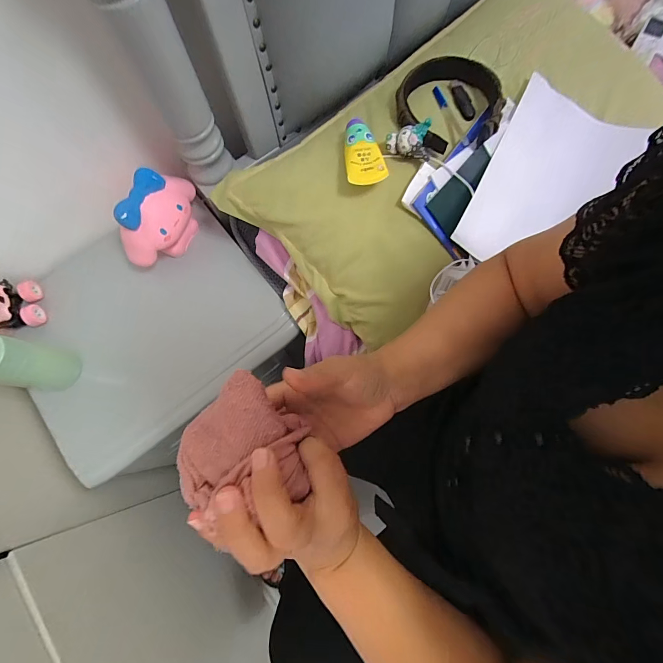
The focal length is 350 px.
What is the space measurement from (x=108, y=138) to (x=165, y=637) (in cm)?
79.1

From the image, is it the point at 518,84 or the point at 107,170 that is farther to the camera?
the point at 107,170

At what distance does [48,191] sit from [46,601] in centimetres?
61.4

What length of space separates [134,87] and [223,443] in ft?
1.69

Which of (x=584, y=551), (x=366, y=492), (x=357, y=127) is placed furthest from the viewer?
(x=366, y=492)

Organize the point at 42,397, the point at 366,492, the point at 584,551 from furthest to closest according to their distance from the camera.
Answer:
the point at 42,397
the point at 366,492
the point at 584,551

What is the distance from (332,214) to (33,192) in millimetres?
503

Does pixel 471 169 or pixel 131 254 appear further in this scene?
pixel 131 254

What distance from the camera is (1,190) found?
1.798 feet

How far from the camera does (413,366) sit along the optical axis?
0.32m

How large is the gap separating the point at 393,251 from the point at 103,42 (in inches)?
17.10

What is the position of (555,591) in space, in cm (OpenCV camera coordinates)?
(12.0, 13.9, 18.7)

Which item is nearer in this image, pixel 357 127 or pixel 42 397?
pixel 357 127

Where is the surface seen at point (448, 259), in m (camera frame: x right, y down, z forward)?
(0.172, -0.105, 0.513)

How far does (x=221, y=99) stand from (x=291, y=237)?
25.0 centimetres

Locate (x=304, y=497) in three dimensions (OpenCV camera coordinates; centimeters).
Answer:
(-1.7, 10.8, 22.6)

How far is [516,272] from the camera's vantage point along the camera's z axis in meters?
0.35

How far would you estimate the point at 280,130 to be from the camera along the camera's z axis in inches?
25.26

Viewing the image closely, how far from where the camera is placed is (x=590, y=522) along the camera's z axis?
186 millimetres

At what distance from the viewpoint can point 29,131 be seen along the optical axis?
20.28 inches

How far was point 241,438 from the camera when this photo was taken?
0.22 metres

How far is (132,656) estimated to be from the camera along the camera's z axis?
48.6cm

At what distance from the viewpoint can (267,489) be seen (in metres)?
0.19
